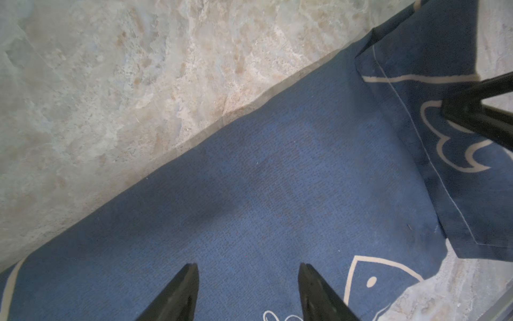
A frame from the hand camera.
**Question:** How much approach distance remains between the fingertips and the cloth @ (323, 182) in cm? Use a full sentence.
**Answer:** The approach-axis offset between the TCP and the cloth @ (323, 182) is 7.3 cm.

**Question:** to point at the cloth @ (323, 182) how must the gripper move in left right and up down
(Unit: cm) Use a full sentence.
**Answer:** The gripper is lined up with the cloth @ (323, 182) once it moves 6.4 cm to the right and 0.3 cm up.

